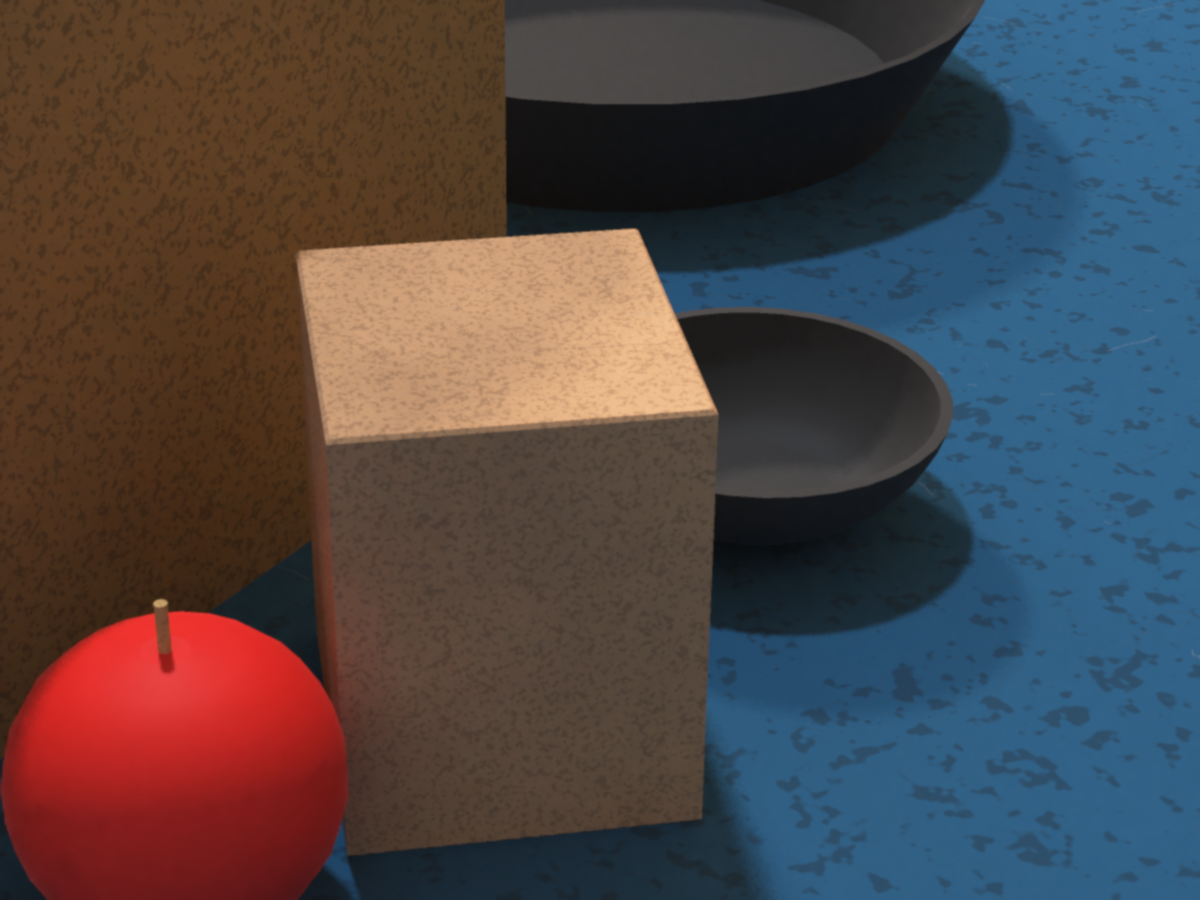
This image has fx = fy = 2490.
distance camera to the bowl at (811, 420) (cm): 62.9
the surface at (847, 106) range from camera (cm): 73.8
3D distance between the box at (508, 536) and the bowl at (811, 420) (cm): 18.5
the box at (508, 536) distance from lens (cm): 45.9
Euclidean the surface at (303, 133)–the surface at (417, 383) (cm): 10.4
